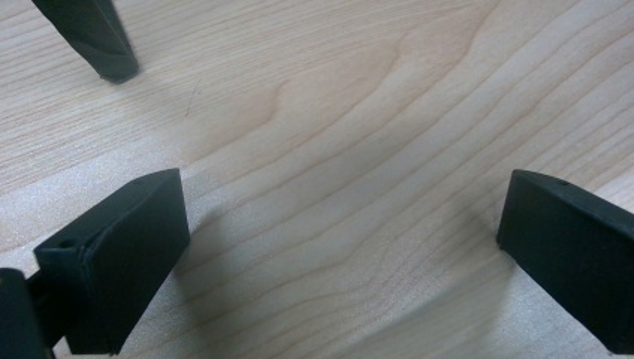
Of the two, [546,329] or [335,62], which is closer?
[546,329]

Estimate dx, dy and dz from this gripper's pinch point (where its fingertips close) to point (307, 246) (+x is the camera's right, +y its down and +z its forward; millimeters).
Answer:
(-14, 20, 19)

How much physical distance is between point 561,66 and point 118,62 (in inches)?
8.35

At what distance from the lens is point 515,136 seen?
14.9 cm

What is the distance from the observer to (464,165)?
14.4 centimetres

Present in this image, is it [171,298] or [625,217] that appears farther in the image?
[171,298]

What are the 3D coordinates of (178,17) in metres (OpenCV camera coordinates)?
(-0.071, -0.083, 0.166)

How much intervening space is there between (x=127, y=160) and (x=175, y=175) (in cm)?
6.3

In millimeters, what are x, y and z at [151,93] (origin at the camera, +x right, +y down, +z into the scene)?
(-77, -40, 152)

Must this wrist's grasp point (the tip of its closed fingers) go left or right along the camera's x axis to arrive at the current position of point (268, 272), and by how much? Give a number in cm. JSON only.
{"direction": "left", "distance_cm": 2.9}

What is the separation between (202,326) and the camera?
12.1cm

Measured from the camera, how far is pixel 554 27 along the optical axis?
16.9 cm

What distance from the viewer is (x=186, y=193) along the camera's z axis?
5.39 inches

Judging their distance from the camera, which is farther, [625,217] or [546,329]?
[546,329]

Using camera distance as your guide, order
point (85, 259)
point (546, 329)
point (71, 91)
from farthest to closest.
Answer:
1. point (71, 91)
2. point (546, 329)
3. point (85, 259)

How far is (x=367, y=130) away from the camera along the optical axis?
14.8 centimetres

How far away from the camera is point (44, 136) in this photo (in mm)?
143

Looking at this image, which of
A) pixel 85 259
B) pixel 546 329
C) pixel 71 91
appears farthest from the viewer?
pixel 71 91

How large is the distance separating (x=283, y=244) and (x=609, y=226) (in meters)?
0.099

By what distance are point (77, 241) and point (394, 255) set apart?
10.5 cm

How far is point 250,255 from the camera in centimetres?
12.9

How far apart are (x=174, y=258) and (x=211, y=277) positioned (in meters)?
0.038

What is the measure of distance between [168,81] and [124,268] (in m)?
0.110

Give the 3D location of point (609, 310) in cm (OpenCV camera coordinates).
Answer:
(6.2, 2.8, 6.8)

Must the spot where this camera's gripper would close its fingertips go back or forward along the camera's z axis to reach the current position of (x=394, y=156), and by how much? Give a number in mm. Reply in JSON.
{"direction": "forward", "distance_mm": 32}

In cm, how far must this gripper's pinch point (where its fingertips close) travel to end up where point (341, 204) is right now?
2.5

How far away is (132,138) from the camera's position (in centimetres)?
14.4
